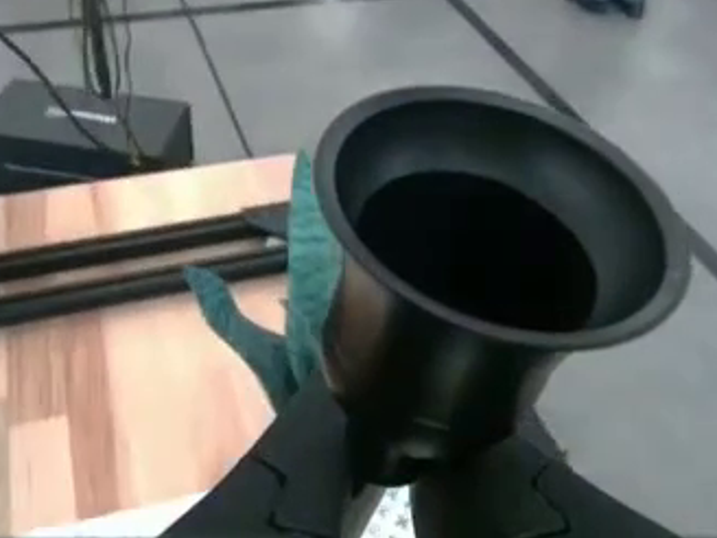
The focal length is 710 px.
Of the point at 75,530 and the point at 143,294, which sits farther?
the point at 143,294

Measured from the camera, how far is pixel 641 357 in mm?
1770

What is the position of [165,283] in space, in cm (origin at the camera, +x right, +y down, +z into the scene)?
(-17.5, 1.3, 63.1)

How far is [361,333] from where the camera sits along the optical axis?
0.075 m

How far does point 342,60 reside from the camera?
2650 millimetres

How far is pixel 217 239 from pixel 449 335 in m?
0.624

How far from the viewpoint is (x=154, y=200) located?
71.3cm

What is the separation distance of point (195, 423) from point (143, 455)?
0.153 feet

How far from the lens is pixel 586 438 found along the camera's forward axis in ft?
5.213

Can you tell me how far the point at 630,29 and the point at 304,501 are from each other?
332.8cm

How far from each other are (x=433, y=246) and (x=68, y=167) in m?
1.790

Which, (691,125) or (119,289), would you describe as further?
(691,125)

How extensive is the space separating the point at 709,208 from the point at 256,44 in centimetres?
166.1

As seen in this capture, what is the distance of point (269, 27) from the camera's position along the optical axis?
9.148 ft

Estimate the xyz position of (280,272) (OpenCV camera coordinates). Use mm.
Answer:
(-74, 3, 668)

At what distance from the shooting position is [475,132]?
0.091 metres

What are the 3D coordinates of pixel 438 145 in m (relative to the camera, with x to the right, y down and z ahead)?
(0.010, -0.016, 0.091)

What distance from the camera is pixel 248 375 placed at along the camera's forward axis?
58.3 centimetres

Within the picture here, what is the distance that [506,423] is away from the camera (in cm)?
7.8

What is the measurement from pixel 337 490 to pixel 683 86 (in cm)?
300.2

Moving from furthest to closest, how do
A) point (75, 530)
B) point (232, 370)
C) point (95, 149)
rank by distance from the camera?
point (95, 149)
point (232, 370)
point (75, 530)

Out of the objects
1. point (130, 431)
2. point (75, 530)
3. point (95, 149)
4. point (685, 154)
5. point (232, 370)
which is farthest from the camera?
point (685, 154)
